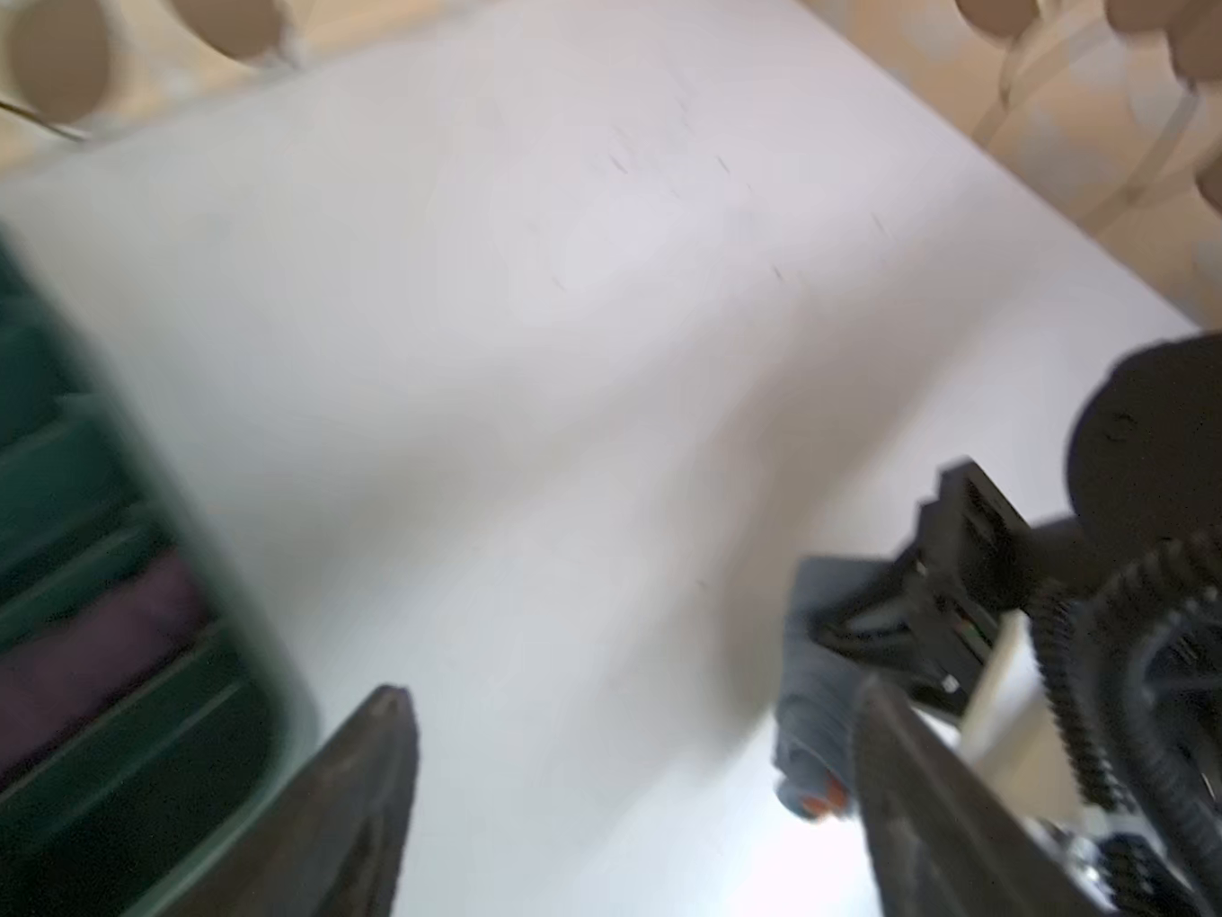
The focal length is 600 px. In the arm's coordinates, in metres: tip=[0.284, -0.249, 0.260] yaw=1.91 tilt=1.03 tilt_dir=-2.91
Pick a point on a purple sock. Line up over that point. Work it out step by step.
Purple sock: pixel (55, 680)
Going straight down, the gripper lands at: (542, 761)
Gap right in the picture ≈ -0.198 m
Gap up in the picture ≈ 0.026 m
Picture right, in the arm's axes = (cos(yaw), sin(yaw)) = (cos(1.91), sin(1.91)) = (-0.333, 0.943)
Picture up, in the arm's axes = (-sin(yaw), cos(yaw)) = (-0.943, -0.333)
Move = gap right * picture right + gap up * picture up = -0.198 * (-0.333, 0.943) + 0.026 * (-0.943, -0.333) = (0.041, -0.195) m
Target = tip + move = (0.284, -0.249) + (0.041, -0.195) = (0.325, -0.444) m
Length of the move = sqrt(0.041^2 + (-0.195)^2) = 0.199 m
Lined up before the move (within 0.02 m)? 0.199 >= 0.02, so no
